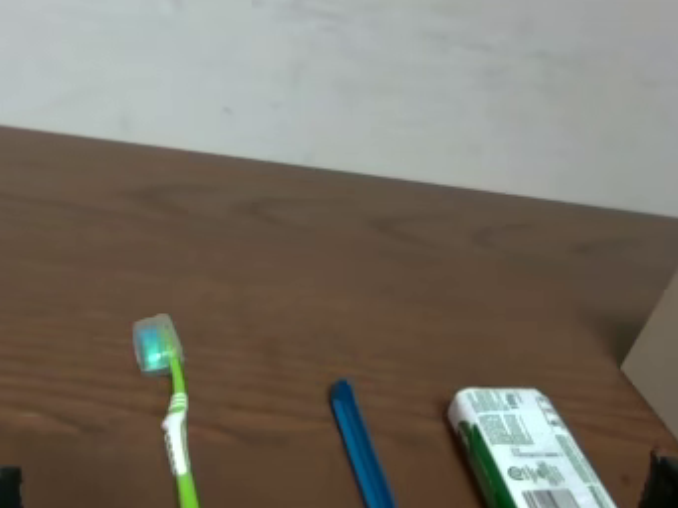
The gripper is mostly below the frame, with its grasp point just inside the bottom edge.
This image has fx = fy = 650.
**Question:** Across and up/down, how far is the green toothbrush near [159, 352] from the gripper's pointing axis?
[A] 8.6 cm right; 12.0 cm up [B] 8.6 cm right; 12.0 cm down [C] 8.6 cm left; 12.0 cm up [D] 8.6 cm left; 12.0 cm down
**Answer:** D

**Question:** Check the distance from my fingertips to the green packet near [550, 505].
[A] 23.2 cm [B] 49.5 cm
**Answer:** A

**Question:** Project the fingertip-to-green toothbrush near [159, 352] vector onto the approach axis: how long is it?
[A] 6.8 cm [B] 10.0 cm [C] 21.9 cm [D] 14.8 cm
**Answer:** C

